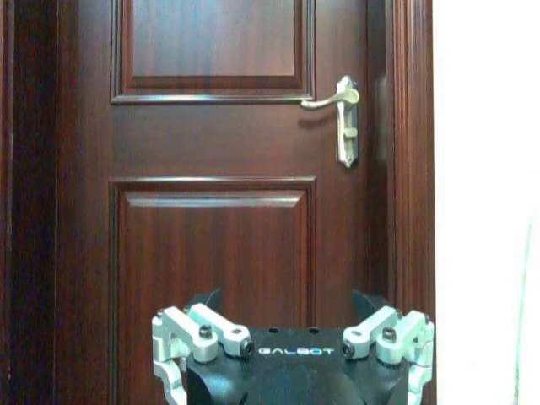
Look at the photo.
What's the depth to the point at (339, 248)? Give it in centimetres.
~61.6 centimetres
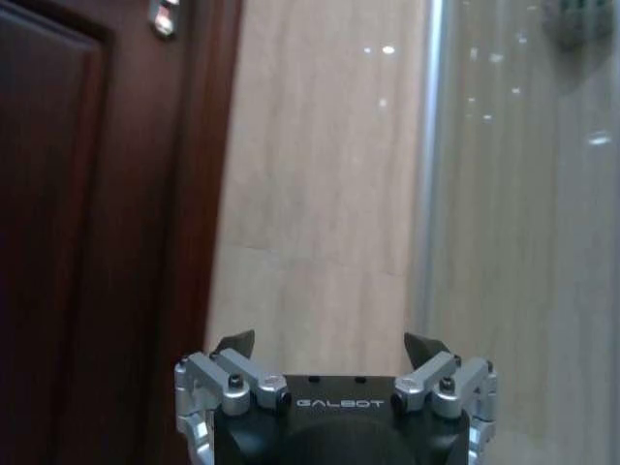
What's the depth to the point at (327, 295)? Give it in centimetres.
~66.9 centimetres
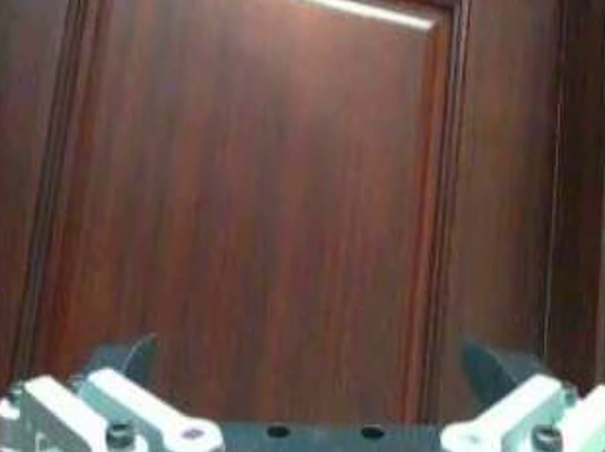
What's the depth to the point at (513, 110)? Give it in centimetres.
~76.7 centimetres
